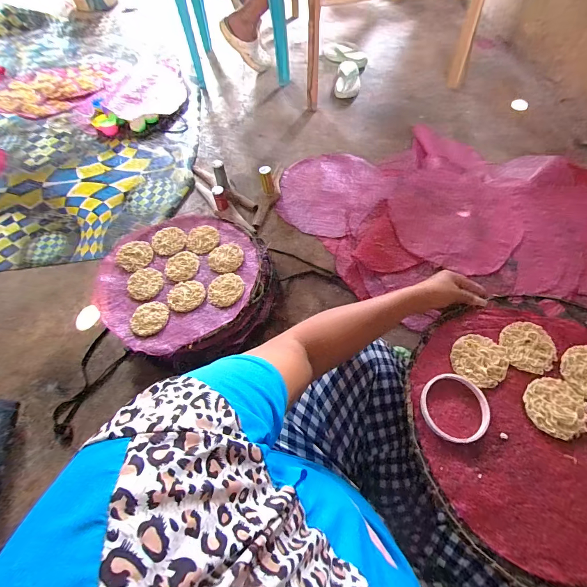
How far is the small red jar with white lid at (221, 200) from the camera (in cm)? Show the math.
Edge pixels: (216, 185), (224, 210)
Actual span ≈ 8.0 cm
Span in pixels = sqrt((224 - 216)^2 + (210 - 185)^2) = 26 px
Focal length ≈ 320 px
Depth = focal length * actual span / span in pixels = 320 * 8.0 / 26 = 98.5 cm
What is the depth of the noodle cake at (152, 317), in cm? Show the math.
Edge pixels: (130, 319), (168, 319)
Actual span ≈ 8.0 cm
Span in pixels = 168 - 130 = 38 px
Depth = focal length * actual span / span in pixels = 320 * 8.0 / 38 = 67.4 cm
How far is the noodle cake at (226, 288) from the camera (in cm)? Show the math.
Edge pixels: (207, 290), (244, 290)
Actual span ≈ 8.0 cm
Span in pixels = 244 - 207 = 37 px
Depth = focal length * actual span / span in pixels = 320 * 8.0 / 37 = 69.2 cm
